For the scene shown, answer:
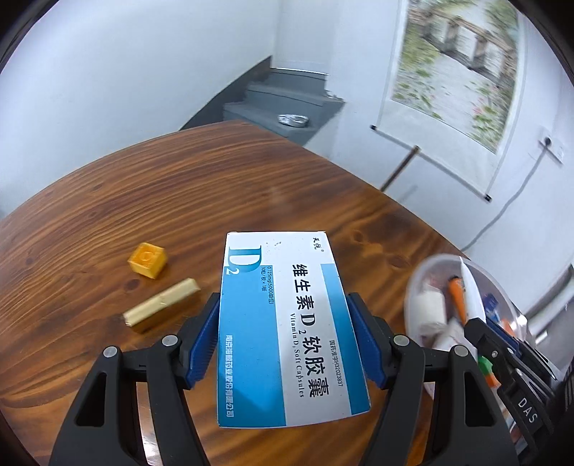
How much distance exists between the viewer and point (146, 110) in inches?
47.85

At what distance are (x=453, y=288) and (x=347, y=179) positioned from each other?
285mm

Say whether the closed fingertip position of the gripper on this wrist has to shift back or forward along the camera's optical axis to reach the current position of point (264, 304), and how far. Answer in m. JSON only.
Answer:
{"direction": "back", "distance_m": 0.031}

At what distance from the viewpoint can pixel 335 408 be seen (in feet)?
0.216

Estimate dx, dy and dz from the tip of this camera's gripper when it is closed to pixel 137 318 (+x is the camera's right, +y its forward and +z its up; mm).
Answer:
(-131, 26, -36)

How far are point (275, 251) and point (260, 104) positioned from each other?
1821 mm

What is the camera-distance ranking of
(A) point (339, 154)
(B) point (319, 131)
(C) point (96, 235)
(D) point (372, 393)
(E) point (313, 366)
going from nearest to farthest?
(E) point (313, 366) → (D) point (372, 393) → (C) point (96, 235) → (B) point (319, 131) → (A) point (339, 154)

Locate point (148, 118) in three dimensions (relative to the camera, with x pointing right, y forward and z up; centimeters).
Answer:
(-103.5, 126.9, 93.6)

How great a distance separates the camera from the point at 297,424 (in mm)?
60

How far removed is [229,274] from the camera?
4.35 inches

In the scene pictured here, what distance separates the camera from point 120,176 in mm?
367

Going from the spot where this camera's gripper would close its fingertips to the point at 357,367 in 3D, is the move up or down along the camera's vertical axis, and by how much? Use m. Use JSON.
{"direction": "down", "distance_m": 0.021}

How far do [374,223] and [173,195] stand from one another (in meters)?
0.325

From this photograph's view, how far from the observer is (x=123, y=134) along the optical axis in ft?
3.970

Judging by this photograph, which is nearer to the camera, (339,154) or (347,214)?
(347,214)

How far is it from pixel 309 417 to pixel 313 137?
1427mm

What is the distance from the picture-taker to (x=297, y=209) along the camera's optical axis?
0.322 metres

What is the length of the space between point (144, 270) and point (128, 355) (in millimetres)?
160

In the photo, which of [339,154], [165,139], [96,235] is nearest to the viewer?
[96,235]

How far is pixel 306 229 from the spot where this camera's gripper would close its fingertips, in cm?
17.2

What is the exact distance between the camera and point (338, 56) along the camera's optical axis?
3.430 feet

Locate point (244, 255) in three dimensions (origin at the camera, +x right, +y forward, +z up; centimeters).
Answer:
(-2.2, 12.0, -0.9)

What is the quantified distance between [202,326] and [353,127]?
1462 mm

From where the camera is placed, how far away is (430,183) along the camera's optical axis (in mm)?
970

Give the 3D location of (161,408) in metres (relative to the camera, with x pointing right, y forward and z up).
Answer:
(-0.034, 0.040, -0.047)

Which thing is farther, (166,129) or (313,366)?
(166,129)
